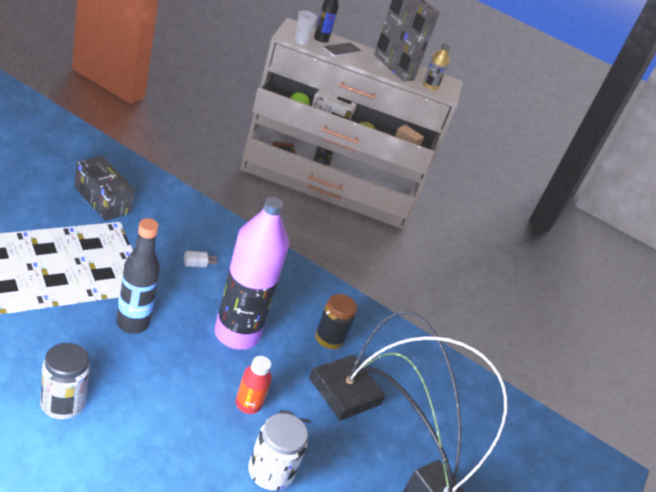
Prompt: Compute the depth of the jar at <65, 380> in camera coordinates. I need it in centimeters. Return JSON.
Response: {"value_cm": 120}

Prompt: Tell me the distance from the viewpoint to pixel <94, 360>. I need it in centimeters. Return JSON.
Response: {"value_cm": 136}

Prompt: What's the z-distance of the bottle at <252, 278> from the camera? I need it in centimeters. Return JSON.
Response: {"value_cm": 136}

Prompt: Hey, which is nearer the camera, pixel <70, 237> or pixel <53, 485>? Return JSON.
Response: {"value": "pixel <53, 485>"}

Prompt: i need the depth for pixel <637, 464>
I need it in centimeters. Return JSON.
Response: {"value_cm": 151}

